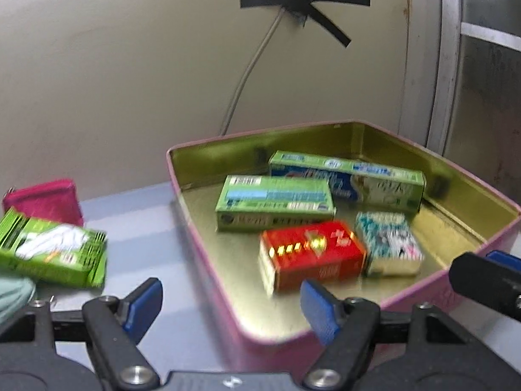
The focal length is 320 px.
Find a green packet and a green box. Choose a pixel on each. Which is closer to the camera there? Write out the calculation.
Green packet: pixel (44, 252), depth ≈ 26.7 cm
Green box: pixel (275, 202), depth ≈ 34.0 cm
Depths: 26.7 < 34.0
Closer: green packet
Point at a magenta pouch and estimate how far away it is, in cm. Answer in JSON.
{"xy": [44, 199], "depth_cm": 33.3}
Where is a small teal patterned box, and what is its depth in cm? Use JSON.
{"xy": [389, 246], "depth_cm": 26.5}
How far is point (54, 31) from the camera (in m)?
0.311
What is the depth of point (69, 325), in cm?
9.1
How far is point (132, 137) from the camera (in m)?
0.424
